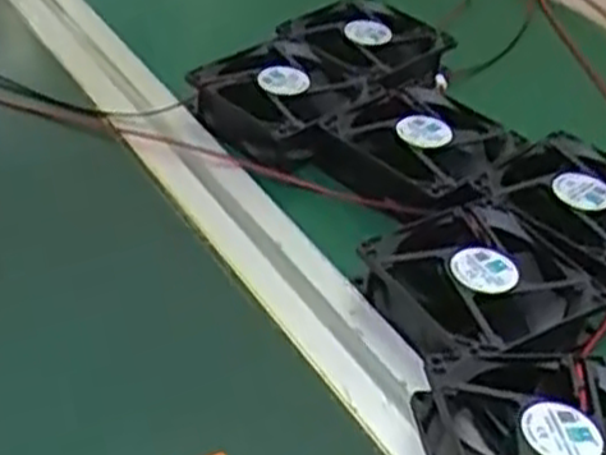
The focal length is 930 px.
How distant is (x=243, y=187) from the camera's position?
46.1cm

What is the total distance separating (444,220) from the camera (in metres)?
0.431

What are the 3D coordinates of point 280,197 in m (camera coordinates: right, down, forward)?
(-0.012, -0.016, 0.487)

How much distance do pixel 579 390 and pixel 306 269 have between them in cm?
13.3

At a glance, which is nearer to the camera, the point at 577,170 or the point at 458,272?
the point at 458,272

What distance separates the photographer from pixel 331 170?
1.636 feet

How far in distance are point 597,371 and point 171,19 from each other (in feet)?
2.336

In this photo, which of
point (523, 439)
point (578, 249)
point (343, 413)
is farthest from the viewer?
point (578, 249)

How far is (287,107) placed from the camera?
0.505 m

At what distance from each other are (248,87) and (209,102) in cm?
2.3

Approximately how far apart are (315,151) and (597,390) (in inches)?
7.91

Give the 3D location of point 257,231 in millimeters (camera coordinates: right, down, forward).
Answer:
(-22, 2, 442)

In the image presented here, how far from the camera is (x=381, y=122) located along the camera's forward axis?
49.0cm

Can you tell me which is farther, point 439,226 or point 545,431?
point 439,226

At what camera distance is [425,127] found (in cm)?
48.3

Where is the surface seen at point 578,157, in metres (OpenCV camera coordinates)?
(0.137, -0.035, 0.473)

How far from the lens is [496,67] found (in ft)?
1.956

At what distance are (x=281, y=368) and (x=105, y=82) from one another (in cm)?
60.4

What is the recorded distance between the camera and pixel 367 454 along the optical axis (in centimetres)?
35.2

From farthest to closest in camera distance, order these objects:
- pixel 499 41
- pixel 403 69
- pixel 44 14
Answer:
1. pixel 44 14
2. pixel 499 41
3. pixel 403 69

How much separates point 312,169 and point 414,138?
0.195 ft

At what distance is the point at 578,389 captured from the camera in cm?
35.2

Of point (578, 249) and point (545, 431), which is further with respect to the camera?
point (578, 249)
